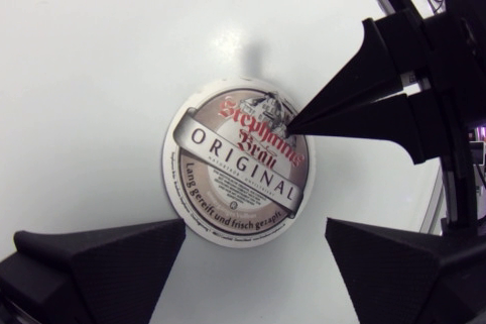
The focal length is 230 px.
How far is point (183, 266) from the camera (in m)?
0.113
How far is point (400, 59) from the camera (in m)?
0.076
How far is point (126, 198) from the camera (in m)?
0.100
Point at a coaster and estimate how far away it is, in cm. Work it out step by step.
Pixel: (235, 166)
Edge pixels: (227, 80), (244, 246)
Size in the image = √((244 - 227)² + (246 - 80)²) = 167 px
Actual size ≈ 9.8 cm
Distance = focal length × actual size / size in the image = 230 × 9.8 / 167 = 13.5 cm
